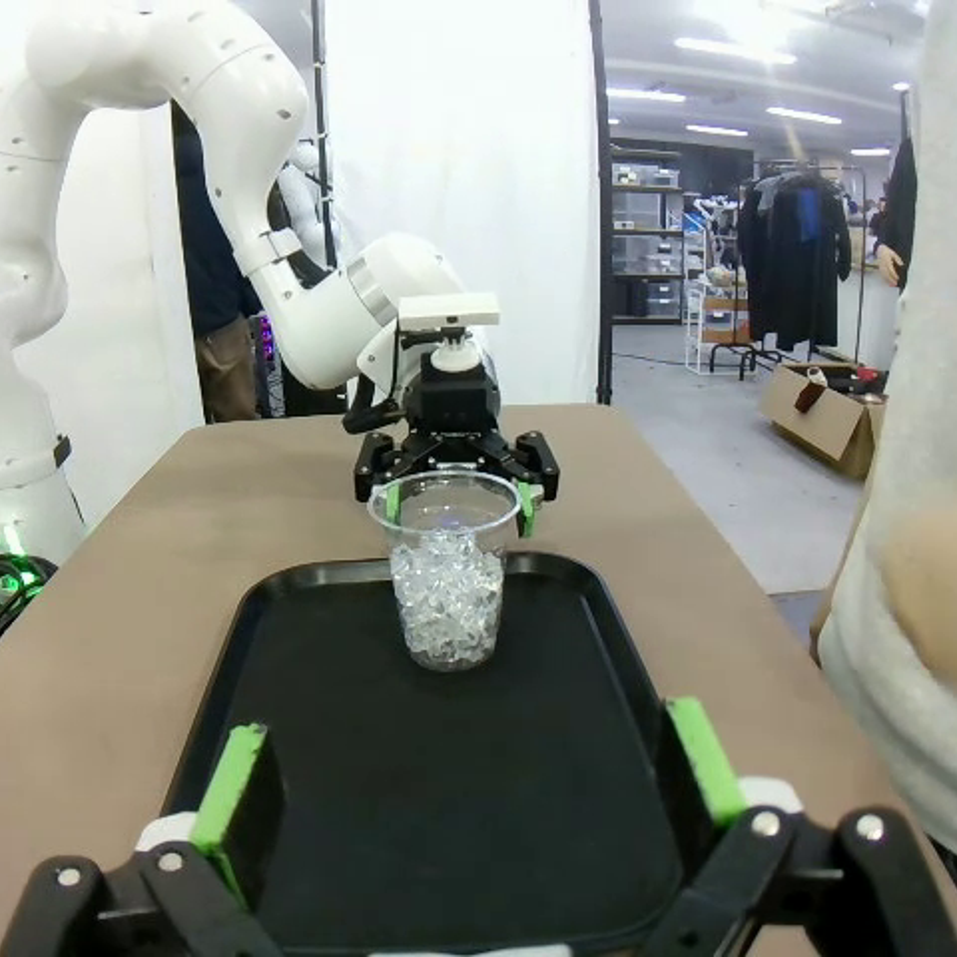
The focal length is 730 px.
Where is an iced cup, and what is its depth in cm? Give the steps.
Position in the image: (447, 523)
Opposite edges: (444, 471), (444, 668)
Span in the image = 668 - 471 = 197 px
Real span ≈ 12.2 cm
Distance = focal length * real span / span in the image = 730 * 12.2 / 197 = 45.2 cm
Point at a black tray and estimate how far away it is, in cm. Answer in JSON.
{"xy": [475, 808], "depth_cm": 32.2}
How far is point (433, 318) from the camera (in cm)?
51.4
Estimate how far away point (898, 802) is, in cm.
27.1
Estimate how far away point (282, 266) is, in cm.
64.4
